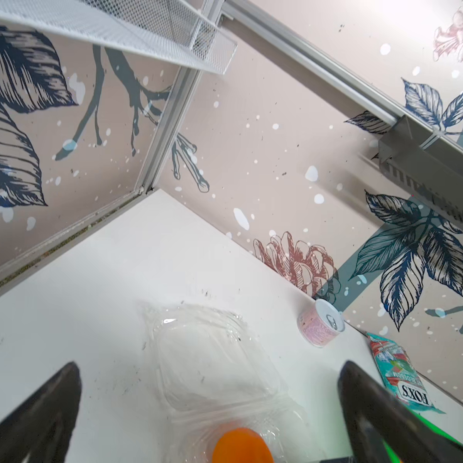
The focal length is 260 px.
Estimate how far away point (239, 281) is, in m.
0.590
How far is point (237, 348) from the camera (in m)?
0.455
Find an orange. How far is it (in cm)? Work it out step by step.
Location: (242, 446)
Endpoints: (215, 445), (266, 445)
Size in the image = 266 − 215 = 51 px
Physical size ≈ 5.8 cm
Distance from the camera = focal length × physical size ÷ size in the image = 260 × 5.8 ÷ 51 = 29.6 cm
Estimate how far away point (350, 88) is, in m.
0.496
